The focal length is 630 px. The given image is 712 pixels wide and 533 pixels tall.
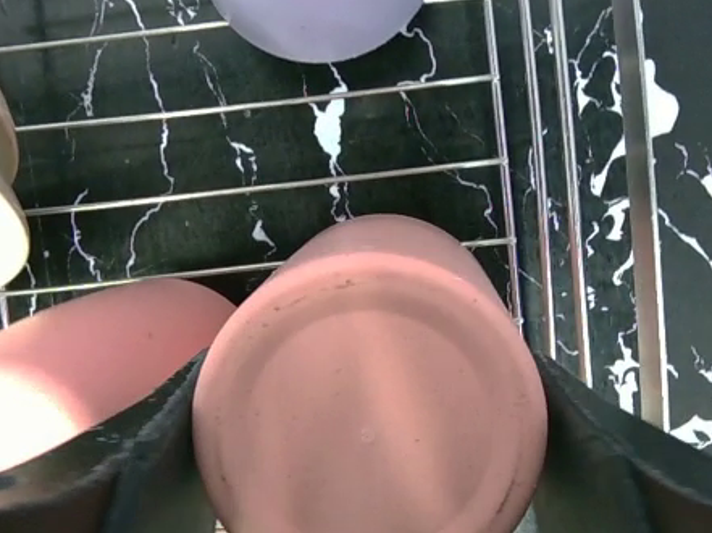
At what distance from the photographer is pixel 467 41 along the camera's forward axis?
0.253m

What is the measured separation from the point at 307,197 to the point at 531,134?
9.4cm

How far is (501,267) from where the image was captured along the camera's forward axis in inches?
10.07

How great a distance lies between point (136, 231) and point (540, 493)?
7.94 inches

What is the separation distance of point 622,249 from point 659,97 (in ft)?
0.204

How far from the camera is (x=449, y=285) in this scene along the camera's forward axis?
104 mm

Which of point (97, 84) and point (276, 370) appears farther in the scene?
point (97, 84)

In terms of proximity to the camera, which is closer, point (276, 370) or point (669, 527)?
point (669, 527)

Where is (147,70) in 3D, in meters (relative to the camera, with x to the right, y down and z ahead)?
(-0.085, -0.080, 0.263)

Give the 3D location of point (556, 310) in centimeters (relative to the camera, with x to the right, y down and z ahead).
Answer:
(8.2, 1.8, 25.5)

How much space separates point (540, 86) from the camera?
9.90 inches

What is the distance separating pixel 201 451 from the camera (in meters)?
0.107

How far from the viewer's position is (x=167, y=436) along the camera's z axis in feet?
0.315

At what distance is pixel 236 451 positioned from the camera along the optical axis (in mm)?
107

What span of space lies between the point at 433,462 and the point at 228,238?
0.177 metres

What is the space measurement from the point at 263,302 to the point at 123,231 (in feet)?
0.591

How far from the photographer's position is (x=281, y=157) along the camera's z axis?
0.260m

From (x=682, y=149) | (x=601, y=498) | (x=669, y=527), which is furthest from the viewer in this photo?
(x=682, y=149)

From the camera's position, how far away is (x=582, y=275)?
25.3cm

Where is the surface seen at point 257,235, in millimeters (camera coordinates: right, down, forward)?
(-40, -13, 263)

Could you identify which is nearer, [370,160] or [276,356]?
[276,356]

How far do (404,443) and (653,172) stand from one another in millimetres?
194

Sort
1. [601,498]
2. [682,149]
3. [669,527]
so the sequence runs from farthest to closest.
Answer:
1. [682,149]
2. [601,498]
3. [669,527]
